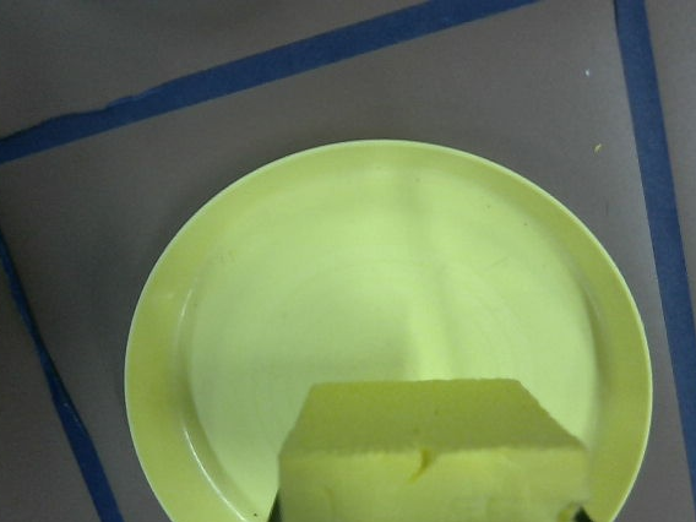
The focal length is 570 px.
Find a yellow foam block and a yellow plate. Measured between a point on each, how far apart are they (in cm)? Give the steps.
Yellow foam block: pixel (435, 477), depth: about 12.0 cm
Yellow plate: pixel (386, 295), depth: about 22.3 cm
Offset in the image plane: about 3.9 cm
Depth offset = 22.3 - 12.0 = 10.3 cm
Straight-line distance = sqrt(offset in the image plane^2 + depth offset^2) = sqrt(3.9^2 + 10.3^2) = 11.0 cm
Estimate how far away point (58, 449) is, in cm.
24.8
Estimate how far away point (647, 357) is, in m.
0.216
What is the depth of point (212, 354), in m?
0.234
